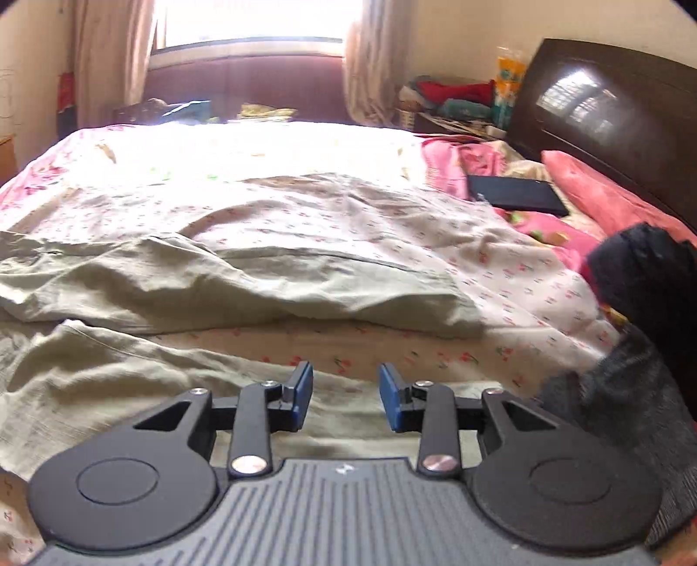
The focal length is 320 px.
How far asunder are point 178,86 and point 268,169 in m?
1.718

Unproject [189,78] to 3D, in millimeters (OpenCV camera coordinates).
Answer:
(-992, -1388, 1593)

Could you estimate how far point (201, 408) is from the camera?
3.02 inches

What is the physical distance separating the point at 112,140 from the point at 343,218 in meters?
0.962

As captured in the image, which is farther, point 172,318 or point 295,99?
point 295,99

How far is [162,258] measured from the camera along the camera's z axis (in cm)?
33.1

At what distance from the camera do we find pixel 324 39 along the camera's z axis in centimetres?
164.0

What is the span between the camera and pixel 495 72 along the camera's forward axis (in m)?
1.426

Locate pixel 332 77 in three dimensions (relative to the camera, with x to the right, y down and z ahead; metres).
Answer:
(-0.068, -1.334, 1.702)

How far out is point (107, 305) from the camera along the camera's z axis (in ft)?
0.929

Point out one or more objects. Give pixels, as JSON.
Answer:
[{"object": "dark knitted garment", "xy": [619, 400]}]

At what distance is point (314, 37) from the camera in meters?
1.632

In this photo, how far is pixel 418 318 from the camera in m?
0.299

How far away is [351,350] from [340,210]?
29.5cm

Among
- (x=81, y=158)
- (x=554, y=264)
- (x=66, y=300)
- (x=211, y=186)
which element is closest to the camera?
(x=66, y=300)

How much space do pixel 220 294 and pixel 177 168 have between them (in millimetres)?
506

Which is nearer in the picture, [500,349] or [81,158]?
[500,349]

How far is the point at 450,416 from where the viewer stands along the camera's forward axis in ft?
0.251
